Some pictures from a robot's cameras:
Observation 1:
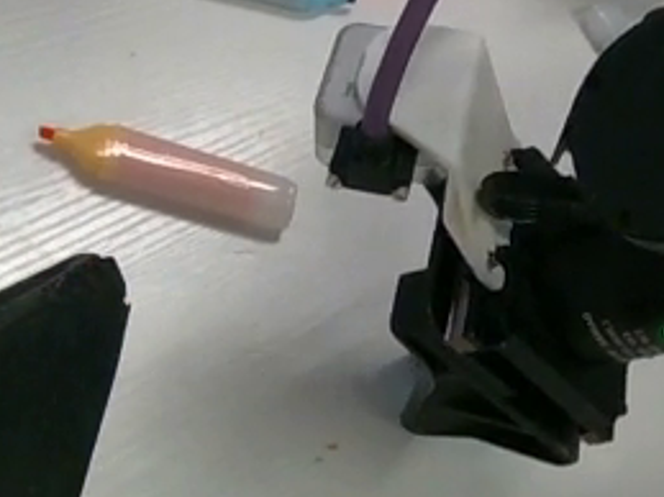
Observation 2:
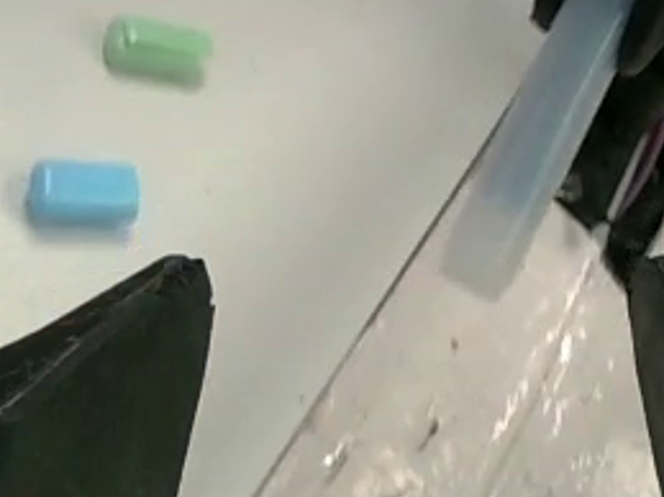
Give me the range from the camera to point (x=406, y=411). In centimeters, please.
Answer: In this image, the depth of point (x=406, y=411) is roughly 45.5cm.
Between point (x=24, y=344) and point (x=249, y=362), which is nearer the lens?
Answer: From the camera's viewpoint, the closer of point (x=249, y=362) and point (x=24, y=344) is point (x=24, y=344).
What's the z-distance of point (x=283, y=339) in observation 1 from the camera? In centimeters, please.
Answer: From where the picture was taken, point (x=283, y=339) in observation 1 is about 40.9cm away.
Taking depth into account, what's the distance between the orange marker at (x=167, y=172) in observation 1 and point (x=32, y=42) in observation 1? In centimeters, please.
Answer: The segment joining the orange marker at (x=167, y=172) in observation 1 and point (x=32, y=42) in observation 1 has a length of 7.9cm.
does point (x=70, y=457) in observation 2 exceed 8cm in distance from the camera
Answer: yes
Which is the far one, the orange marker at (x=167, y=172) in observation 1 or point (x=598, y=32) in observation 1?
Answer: Comparing the orange marker at (x=167, y=172) in observation 1 with point (x=598, y=32) in observation 1, the object at greater depth is point (x=598, y=32) in observation 1.
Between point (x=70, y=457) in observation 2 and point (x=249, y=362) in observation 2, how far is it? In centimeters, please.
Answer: In the real scene, point (x=249, y=362) in observation 2 and point (x=70, y=457) in observation 2 are separated by 32.7cm, point to point.
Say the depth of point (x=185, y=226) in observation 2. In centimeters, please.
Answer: Point (x=185, y=226) in observation 2 sits 44.1cm from the camera.
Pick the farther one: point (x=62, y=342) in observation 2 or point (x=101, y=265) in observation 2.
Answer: Looking at point (x=62, y=342) in observation 2 and point (x=101, y=265) in observation 2, the one further back is point (x=101, y=265) in observation 2.
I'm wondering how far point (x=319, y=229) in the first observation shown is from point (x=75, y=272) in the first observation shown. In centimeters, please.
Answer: Straight-line distance, point (x=75, y=272) in the first observation shown to point (x=319, y=229) in the first observation shown: 29.4cm.
